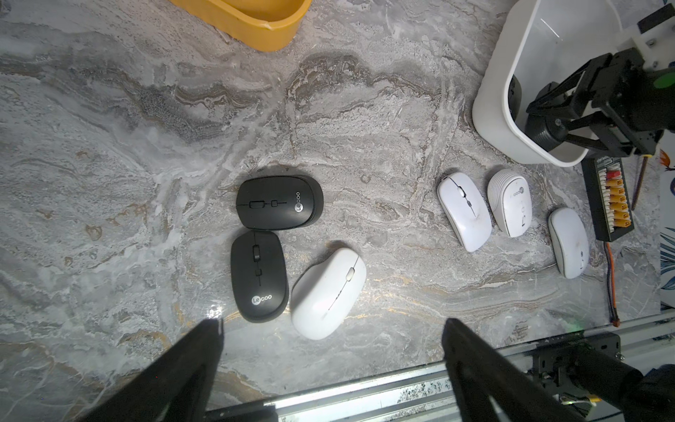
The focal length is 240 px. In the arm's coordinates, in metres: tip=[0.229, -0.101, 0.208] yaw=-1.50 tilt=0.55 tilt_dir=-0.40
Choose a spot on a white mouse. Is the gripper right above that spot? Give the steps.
White mouse: at (329, 292)
Going straight down, the gripper lands at: (289, 248)
Error right in the picture ≈ 0.041 m
Error up in the picture ≈ -0.044 m
Picture right, in the arm's axes = (cos(yaw), sin(yaw)) = (cos(-1.50), sin(-1.50)) = (0.071, -0.997)
Picture up, in the arm's axes = (-sin(yaw), cos(yaw)) = (0.997, 0.071)
Move = error right × picture right + error up × picture up = 0.041 × (0.071, -0.997) + (-0.044) × (0.997, 0.071) = (-0.041, -0.044) m
Target = tip + move = (0.229, -0.101) + (-0.041, -0.044) = (0.188, -0.145) m
Length of the move = √((-0.041)² + (-0.044)²) = 0.060 m
Lined up (within 0.02 m)? 0.060 ≥ 0.02, so no
